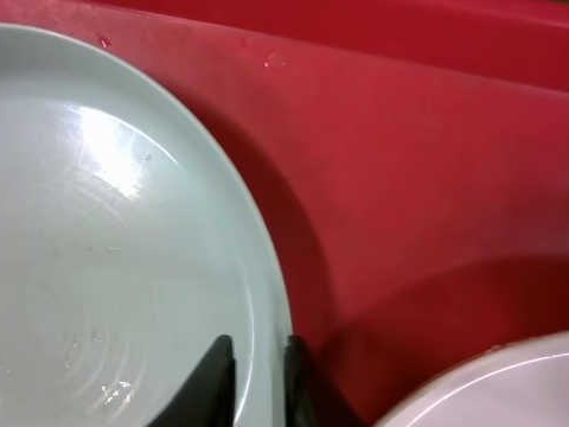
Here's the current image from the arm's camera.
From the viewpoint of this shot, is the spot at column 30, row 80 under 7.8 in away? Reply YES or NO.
YES

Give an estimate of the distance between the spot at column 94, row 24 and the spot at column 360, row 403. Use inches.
5.8

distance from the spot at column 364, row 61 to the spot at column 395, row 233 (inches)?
2.0

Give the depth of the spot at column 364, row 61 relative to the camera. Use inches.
4.5

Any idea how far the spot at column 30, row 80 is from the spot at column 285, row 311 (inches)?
4.5

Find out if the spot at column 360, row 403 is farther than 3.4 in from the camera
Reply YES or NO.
YES

